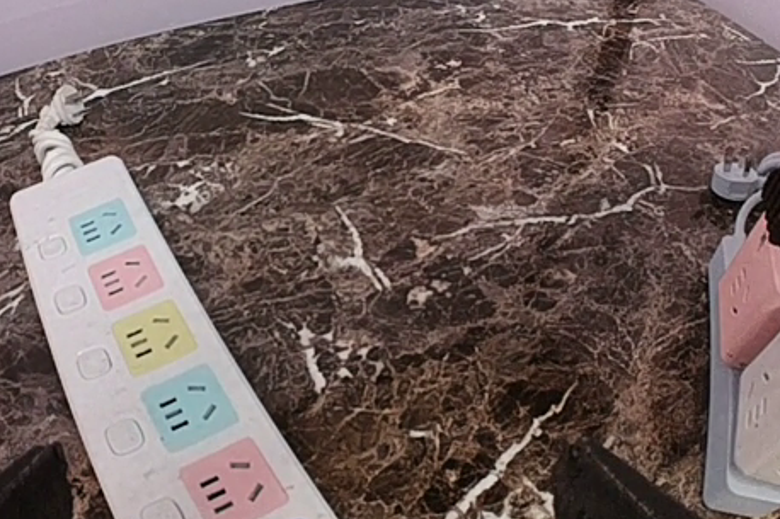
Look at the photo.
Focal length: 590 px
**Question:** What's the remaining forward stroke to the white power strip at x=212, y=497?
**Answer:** That'd be 7.2 cm.

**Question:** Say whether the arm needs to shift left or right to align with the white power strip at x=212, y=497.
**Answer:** Left, as far as I can tell.

